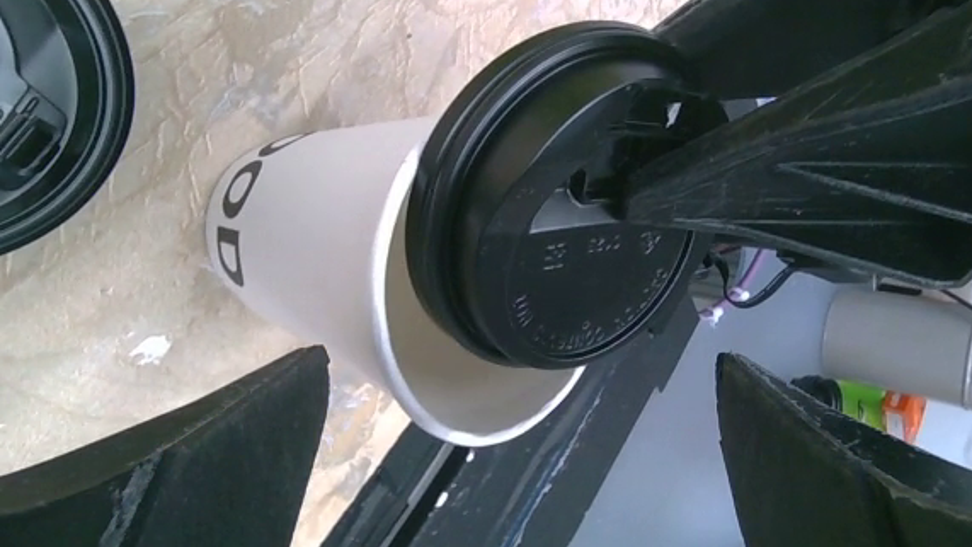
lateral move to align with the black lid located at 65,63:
0.123 metres to the left
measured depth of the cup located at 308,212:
0.161 metres
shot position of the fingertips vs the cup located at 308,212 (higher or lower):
lower
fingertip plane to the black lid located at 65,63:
0.076 metres
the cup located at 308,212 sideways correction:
0.051 metres to the left
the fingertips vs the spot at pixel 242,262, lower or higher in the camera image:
lower
